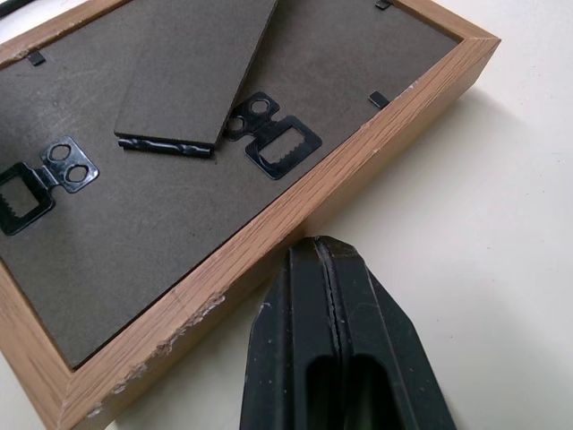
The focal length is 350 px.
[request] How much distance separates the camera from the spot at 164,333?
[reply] 0.077 m
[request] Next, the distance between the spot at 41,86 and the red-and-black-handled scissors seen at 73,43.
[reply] I don't see the red-and-black-handled scissors anywhere in the frame.
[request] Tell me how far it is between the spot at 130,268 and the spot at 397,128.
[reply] 0.081 m
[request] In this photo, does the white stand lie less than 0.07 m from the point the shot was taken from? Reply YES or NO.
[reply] The camera can't see the white stand from here.
